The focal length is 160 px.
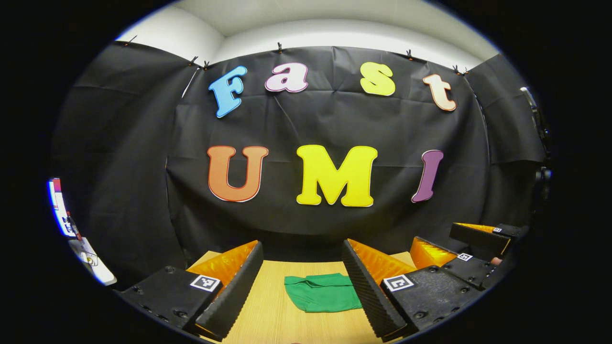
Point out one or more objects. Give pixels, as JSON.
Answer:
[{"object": "wooden table", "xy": [267, 315]}]

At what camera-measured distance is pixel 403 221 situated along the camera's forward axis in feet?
2.06

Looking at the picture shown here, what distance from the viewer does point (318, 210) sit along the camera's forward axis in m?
0.61

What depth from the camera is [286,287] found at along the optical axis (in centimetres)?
41.1

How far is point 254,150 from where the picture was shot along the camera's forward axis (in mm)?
602

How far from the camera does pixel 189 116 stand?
24.08 inches

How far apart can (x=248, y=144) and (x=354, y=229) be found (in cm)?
62.4

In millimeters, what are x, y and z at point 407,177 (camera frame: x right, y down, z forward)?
(474, 14, 601)

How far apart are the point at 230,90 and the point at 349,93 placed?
0.60 meters

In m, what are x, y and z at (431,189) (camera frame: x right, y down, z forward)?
(0.639, 0.085, 0.583)

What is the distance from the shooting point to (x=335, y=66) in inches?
23.32

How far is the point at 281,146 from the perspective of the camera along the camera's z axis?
0.61 m

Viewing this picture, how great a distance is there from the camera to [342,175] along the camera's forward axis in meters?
0.60

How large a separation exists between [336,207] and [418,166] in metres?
0.46

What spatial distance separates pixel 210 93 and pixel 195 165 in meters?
0.47
